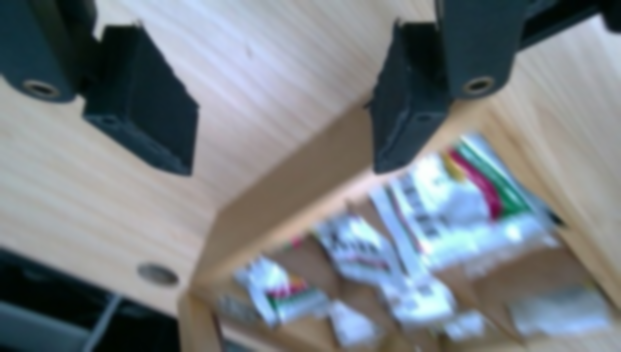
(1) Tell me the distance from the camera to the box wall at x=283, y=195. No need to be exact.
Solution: Approximately 0.20 m
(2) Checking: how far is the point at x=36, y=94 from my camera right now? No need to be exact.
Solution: Approximately 0.06 m
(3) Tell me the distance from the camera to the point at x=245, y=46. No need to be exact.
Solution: Approximately 0.19 m
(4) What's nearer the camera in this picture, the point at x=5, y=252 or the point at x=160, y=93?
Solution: The point at x=160, y=93
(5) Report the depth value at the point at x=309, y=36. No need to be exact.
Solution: Approximately 0.18 m
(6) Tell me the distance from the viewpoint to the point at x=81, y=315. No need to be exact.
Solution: Approximately 1.74 m
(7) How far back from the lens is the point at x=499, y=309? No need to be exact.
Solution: Approximately 0.24 m
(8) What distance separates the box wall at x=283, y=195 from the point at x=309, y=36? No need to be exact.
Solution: Approximately 0.10 m
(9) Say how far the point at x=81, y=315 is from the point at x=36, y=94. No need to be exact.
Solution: Approximately 2.21 m
